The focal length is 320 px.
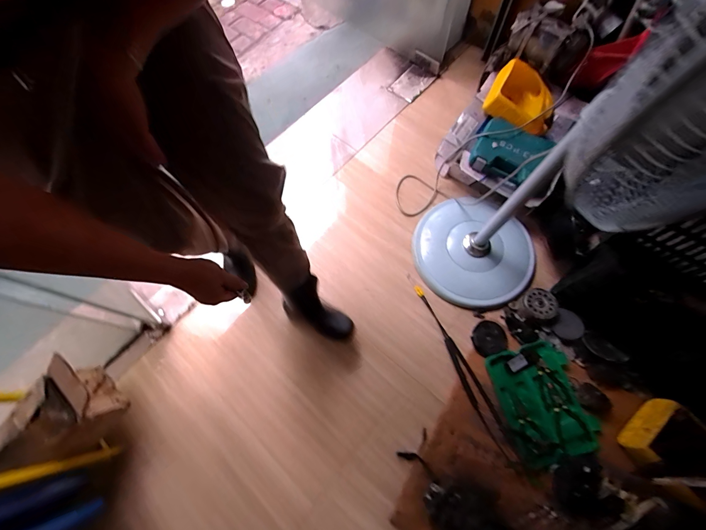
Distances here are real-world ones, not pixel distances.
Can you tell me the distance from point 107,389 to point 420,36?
1.640 metres

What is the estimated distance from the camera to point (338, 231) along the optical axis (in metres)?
1.139

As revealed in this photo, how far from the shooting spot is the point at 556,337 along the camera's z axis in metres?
0.986

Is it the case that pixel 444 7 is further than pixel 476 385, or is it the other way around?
pixel 444 7

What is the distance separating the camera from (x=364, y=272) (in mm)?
1088

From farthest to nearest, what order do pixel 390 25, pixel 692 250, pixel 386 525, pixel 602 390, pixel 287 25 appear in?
1. pixel 287 25
2. pixel 390 25
3. pixel 602 390
4. pixel 386 525
5. pixel 692 250

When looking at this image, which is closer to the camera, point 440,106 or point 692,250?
point 692,250

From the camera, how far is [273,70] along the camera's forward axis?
1614mm

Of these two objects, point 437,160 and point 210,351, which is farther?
point 437,160

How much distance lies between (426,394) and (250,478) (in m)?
0.549

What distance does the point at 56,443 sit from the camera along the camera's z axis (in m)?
0.732

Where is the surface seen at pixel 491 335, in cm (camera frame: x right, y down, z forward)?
(42.7, 21.9, 97.7)

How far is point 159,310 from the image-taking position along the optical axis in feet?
3.469

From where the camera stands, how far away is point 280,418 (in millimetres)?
927

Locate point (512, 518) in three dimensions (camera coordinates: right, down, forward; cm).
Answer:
(41.7, 66.1, 82.5)

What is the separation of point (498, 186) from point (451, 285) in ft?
1.168

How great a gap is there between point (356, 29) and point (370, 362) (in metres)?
1.488

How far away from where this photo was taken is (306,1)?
178.8 cm

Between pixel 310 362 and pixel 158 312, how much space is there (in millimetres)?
543

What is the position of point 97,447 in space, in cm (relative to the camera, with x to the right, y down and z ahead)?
(-69.5, 49.6, 86.1)

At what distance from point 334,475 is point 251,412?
29.6 centimetres

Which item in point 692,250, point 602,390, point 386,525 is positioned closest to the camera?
point 692,250

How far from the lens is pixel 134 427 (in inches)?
36.58
